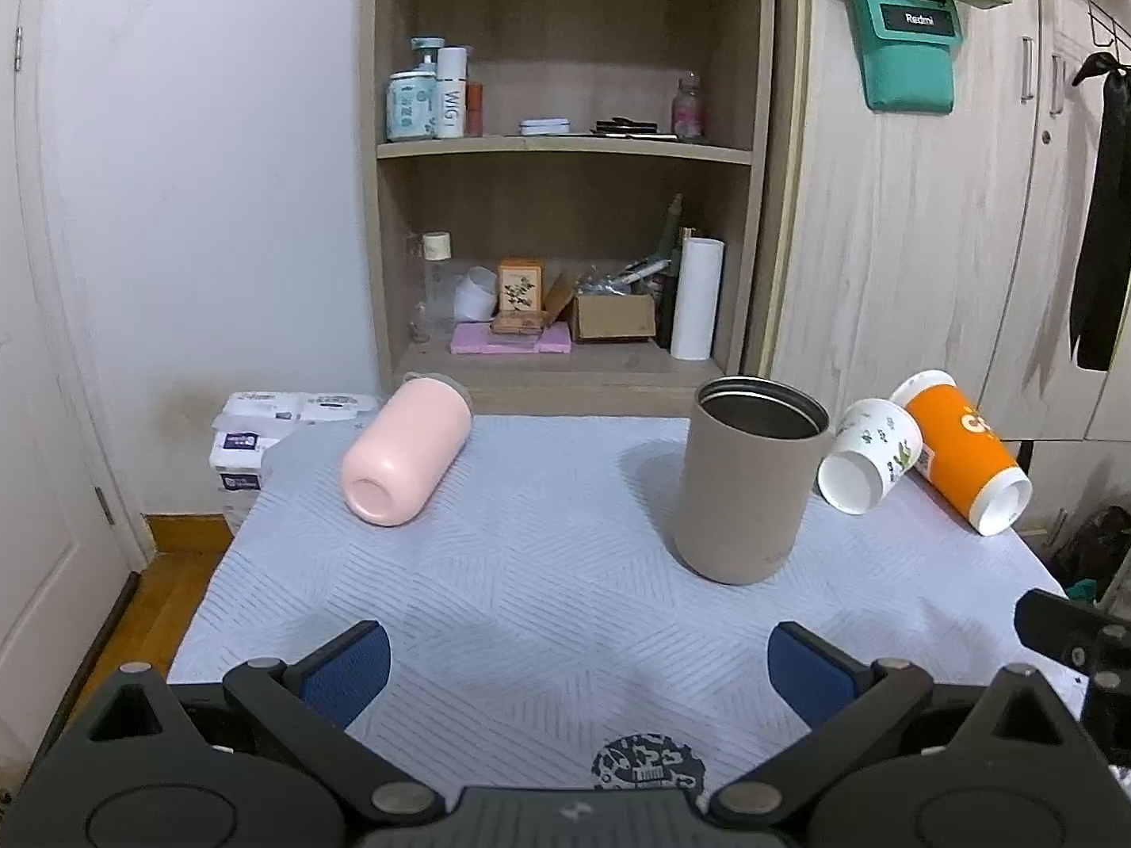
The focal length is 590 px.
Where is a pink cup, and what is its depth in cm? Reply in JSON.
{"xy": [399, 459], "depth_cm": 34.0}
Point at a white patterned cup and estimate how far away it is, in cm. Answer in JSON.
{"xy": [875, 448], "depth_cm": 37.6}
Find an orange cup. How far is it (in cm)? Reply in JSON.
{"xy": [963, 459], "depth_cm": 38.6}
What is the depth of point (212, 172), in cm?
84.9
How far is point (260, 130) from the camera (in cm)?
81.9
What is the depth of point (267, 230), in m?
0.931
